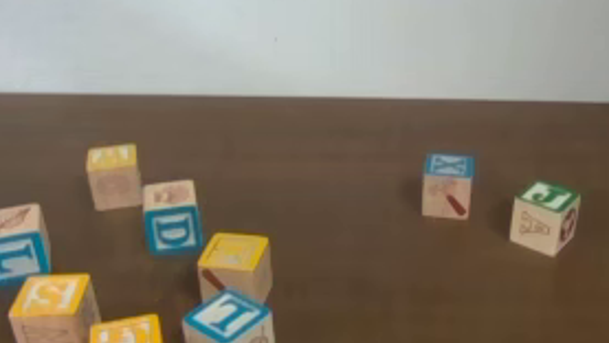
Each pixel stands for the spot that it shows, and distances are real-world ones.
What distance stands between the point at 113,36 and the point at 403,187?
0.994 ft

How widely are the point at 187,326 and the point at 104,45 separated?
38.1 cm

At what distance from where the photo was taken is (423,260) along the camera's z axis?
0.418m

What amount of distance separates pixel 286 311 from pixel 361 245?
74 mm

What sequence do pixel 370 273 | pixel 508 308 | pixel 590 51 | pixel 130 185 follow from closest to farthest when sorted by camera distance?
1. pixel 508 308
2. pixel 370 273
3. pixel 130 185
4. pixel 590 51

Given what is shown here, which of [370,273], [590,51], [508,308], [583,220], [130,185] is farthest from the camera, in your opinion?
[590,51]

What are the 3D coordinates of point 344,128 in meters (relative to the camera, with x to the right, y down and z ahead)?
(0.034, -0.035, 0.580)

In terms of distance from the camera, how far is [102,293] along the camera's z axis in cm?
40.7

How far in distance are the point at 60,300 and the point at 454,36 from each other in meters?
0.391

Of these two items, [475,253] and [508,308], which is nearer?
[508,308]

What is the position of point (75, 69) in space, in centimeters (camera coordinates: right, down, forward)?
(-20.0, -9.1, 65.7)

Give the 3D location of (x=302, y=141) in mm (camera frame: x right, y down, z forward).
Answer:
(0, -23, 562)

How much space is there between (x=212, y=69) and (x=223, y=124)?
71 millimetres

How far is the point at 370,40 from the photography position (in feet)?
2.013

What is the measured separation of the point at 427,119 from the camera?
1.941 feet

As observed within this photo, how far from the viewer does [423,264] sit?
0.414 m

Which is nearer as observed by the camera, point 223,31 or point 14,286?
point 14,286

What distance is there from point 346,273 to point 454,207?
91mm

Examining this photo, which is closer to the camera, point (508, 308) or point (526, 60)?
point (508, 308)

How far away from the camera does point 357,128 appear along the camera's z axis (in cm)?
57.9

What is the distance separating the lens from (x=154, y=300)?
0.398 m

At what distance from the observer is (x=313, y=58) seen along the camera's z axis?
24.71 inches

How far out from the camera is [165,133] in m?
0.587
